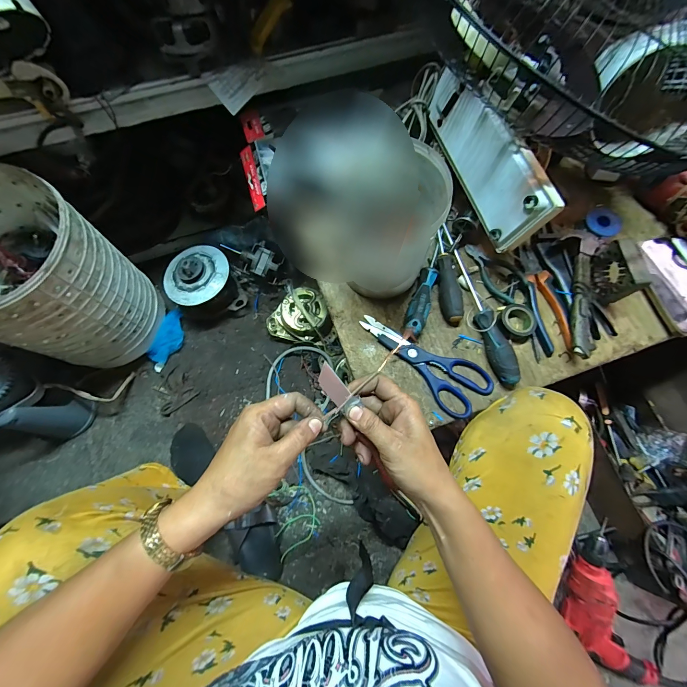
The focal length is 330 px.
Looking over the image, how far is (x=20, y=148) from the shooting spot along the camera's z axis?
528mm

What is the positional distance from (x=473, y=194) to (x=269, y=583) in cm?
61.8

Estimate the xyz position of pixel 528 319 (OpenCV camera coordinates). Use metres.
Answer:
(0.281, -0.036, 0.501)

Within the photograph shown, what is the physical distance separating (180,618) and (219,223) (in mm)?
796

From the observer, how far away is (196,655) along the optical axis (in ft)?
1.065

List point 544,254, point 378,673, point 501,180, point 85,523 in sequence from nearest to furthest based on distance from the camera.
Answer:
point 378,673
point 85,523
point 501,180
point 544,254

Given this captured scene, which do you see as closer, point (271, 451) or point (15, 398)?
point (271, 451)

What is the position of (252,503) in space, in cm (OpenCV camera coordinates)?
(-7.1, 12.4, 25.7)

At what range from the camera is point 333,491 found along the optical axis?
0.735m

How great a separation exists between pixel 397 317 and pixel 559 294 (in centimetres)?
25.7

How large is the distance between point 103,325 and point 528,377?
740mm

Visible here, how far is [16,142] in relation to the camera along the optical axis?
0.521 m

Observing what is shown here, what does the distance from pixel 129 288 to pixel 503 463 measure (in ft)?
2.341

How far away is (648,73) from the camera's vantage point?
0.456m

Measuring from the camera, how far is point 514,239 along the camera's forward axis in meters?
0.454

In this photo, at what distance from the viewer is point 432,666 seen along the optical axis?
8.91 inches

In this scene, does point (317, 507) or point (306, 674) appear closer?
point (306, 674)

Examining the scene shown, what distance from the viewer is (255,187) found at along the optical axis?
57.0 cm

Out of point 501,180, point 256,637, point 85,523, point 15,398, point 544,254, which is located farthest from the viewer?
point 15,398

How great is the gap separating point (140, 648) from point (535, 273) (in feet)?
2.154

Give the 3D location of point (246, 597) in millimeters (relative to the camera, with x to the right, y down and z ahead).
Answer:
(-116, 303, 394)

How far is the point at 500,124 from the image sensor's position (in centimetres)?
43.8

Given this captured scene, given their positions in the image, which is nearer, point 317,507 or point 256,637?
point 256,637
